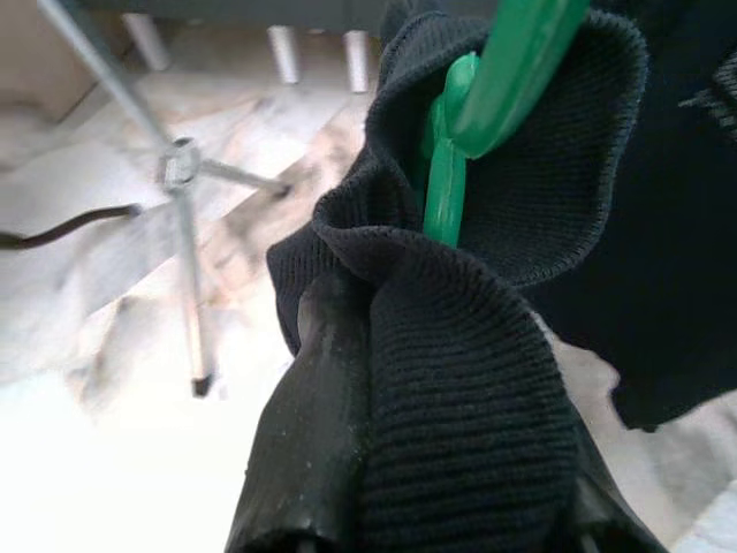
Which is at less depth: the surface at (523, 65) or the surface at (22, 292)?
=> surface at (523, 65)
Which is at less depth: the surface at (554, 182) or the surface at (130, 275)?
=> surface at (554, 182)
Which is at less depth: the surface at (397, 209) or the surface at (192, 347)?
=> surface at (397, 209)
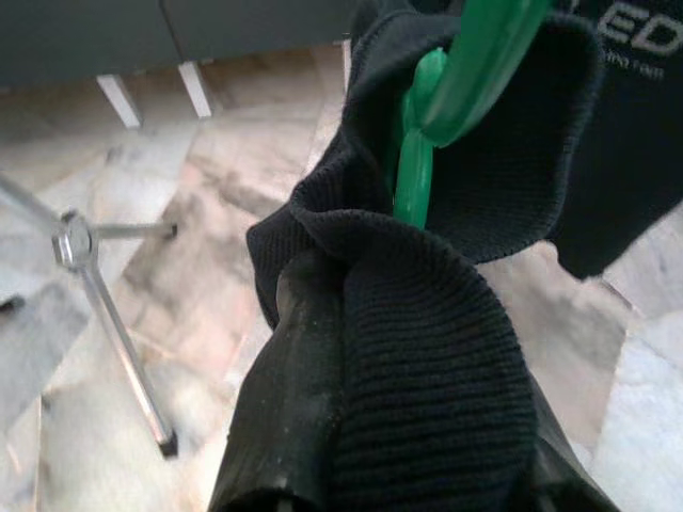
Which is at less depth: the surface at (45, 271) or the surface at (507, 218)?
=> surface at (507, 218)
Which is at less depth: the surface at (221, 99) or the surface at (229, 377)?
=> surface at (229, 377)
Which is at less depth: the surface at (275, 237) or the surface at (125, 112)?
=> surface at (275, 237)
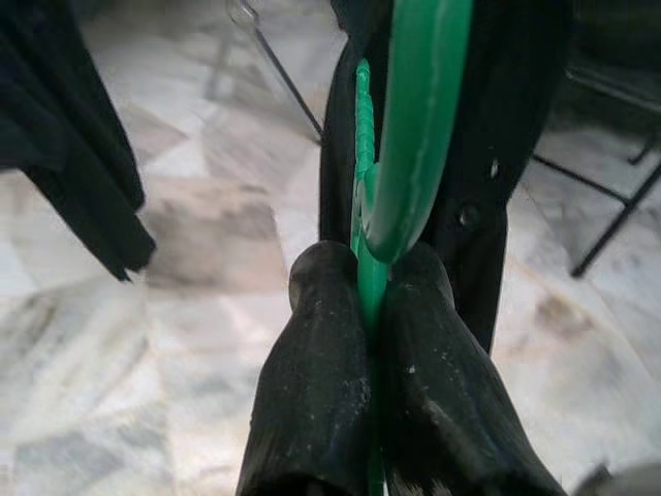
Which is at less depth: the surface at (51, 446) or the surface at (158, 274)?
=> surface at (51, 446)
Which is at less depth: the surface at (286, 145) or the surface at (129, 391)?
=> surface at (129, 391)
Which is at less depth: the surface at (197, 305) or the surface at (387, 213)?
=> surface at (387, 213)
